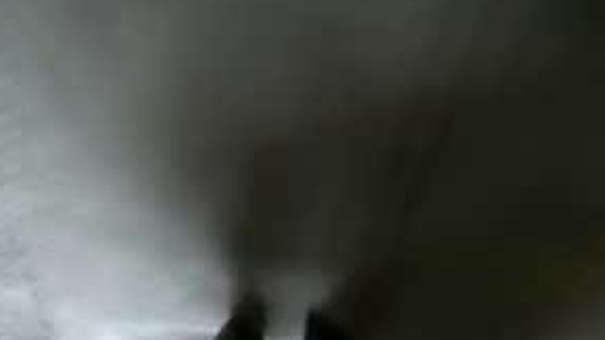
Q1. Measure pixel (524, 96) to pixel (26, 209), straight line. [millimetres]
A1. approx. 86 mm

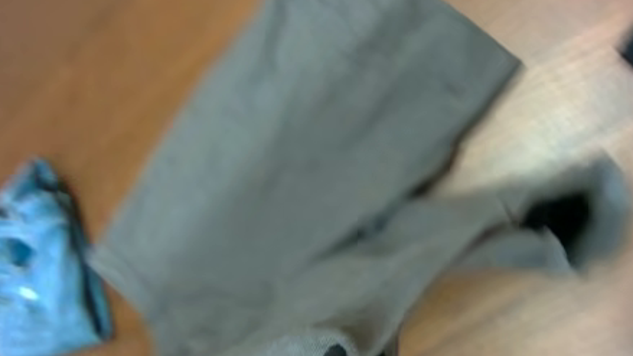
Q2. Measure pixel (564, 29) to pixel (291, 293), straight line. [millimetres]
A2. approx. 346 mm

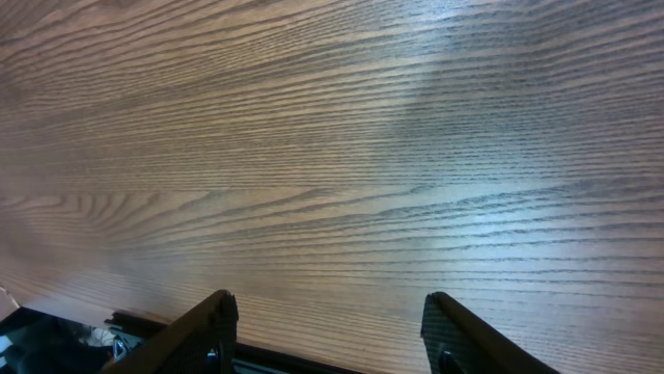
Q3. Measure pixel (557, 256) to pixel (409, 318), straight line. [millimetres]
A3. approx. 120 mm

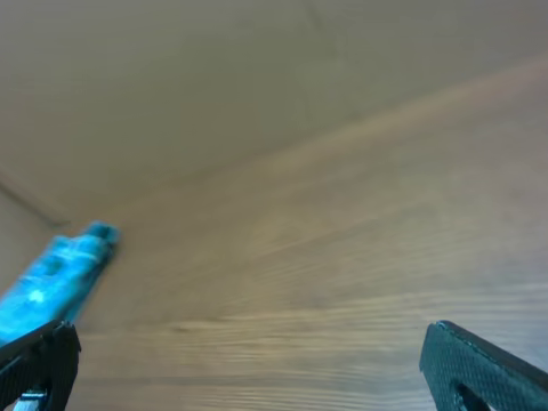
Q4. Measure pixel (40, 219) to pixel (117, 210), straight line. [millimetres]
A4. approx. 308 mm

